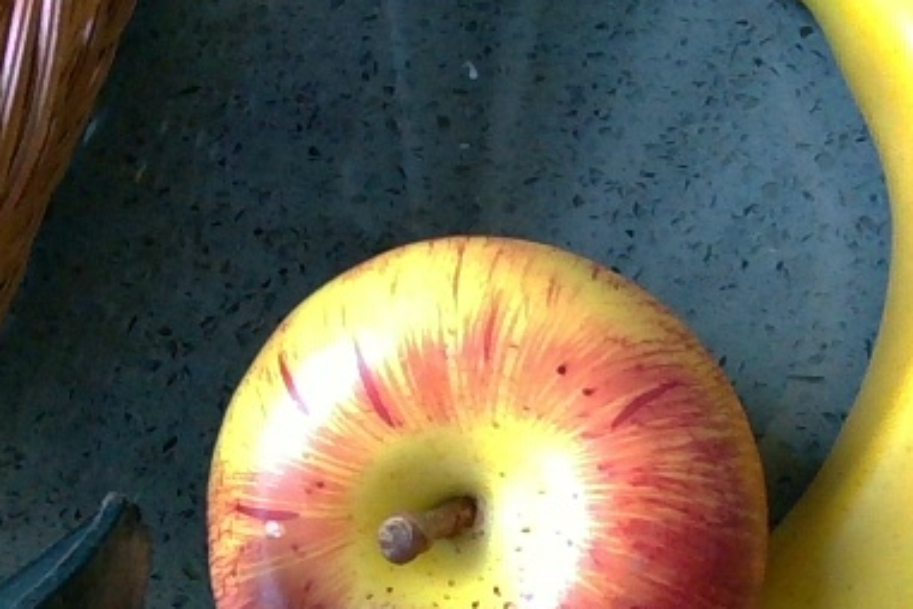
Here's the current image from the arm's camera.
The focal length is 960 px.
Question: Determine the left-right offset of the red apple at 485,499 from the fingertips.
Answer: Something like 3 millimeters left.

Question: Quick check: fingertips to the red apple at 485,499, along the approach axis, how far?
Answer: 10 millimeters or so.

